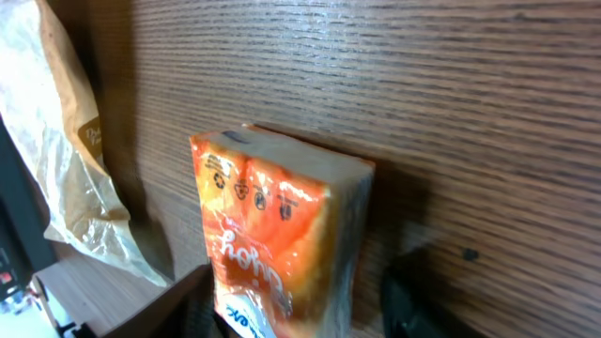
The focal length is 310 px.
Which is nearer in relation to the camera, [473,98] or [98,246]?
[473,98]

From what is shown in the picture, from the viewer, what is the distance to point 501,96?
6.3 centimetres

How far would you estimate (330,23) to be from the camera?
8.0cm

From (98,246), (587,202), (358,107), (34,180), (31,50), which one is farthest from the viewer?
(34,180)

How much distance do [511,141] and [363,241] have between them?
5.0cm

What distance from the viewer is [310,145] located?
0.306 ft

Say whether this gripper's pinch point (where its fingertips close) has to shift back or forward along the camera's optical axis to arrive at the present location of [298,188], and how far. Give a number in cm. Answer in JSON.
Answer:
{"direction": "back", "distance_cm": 2.5}

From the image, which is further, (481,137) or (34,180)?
(34,180)

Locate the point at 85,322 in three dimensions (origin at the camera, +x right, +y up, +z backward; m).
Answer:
(-0.330, -0.241, -0.470)

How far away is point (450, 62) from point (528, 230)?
0.137 feet

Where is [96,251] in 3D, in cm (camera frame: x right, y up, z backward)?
(-11.9, -4.9, -17.8)

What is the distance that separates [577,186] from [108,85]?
0.196 m

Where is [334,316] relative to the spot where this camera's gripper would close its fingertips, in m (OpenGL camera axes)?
(0.011, -0.007, 0.009)

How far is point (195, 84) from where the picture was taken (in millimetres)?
121

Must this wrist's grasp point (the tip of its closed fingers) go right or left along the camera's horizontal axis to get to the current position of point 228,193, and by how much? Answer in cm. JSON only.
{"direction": "left", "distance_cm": 1.9}

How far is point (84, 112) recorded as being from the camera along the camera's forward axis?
15.6 centimetres

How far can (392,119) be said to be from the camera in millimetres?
79

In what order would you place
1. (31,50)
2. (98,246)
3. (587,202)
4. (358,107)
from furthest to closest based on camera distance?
(98,246) > (31,50) > (358,107) > (587,202)

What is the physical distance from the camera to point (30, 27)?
0.432 feet

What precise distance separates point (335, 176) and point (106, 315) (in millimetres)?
416

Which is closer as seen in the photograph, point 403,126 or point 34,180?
point 403,126

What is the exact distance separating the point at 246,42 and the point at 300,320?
0.280 feet

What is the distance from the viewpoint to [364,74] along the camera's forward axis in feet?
0.260

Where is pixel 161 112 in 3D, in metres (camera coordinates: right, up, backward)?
(-0.063, 0.026, -0.142)

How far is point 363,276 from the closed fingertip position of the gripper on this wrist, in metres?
0.023

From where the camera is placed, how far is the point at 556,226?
65 millimetres
